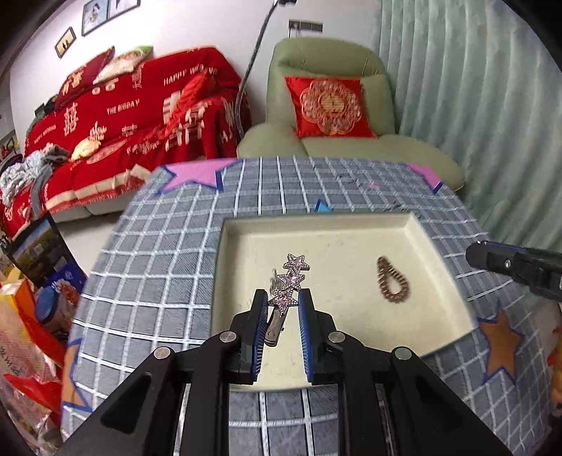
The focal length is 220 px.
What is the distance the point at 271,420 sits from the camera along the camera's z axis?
0.145m

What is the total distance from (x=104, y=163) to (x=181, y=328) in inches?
43.66

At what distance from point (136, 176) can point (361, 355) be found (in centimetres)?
107.9

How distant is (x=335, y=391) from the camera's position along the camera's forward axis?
0.165 metres

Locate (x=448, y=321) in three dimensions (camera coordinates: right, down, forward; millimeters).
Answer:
(212, 105, 205)

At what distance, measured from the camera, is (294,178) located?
0.423 meters

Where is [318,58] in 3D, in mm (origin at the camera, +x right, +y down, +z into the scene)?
(197, -1032, 900)

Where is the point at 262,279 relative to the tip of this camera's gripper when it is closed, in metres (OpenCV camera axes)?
(-0.024, 0.012, 0.121)

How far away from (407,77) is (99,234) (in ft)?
7.058

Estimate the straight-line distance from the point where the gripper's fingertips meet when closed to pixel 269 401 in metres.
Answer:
0.117

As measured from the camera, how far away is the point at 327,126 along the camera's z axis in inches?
35.60

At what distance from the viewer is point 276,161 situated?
1.573 feet

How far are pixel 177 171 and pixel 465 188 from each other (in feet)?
3.668

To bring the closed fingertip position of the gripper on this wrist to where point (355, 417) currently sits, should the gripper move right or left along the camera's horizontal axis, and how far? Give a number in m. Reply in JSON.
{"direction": "right", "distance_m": 0.018}

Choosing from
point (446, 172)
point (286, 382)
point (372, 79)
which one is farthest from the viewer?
point (372, 79)

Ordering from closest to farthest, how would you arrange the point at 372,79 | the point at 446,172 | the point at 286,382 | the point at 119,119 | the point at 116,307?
the point at 286,382
the point at 116,307
the point at 446,172
the point at 372,79
the point at 119,119

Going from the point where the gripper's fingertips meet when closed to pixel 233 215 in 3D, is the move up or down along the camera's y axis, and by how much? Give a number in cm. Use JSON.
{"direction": "up", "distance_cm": 7.4}

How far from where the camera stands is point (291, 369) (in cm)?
18.0

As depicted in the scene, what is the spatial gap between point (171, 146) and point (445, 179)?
115.1cm

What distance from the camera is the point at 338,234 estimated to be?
0.308 metres

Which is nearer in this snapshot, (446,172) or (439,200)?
(439,200)

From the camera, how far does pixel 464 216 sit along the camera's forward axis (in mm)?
366

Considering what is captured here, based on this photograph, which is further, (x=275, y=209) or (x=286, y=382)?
(x=275, y=209)

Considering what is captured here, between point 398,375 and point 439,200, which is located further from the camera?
point 439,200

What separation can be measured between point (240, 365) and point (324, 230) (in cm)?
26.3

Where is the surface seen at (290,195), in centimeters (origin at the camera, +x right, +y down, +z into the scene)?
(1.2, -7.8, 37.7)

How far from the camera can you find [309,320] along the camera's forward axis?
8.5cm
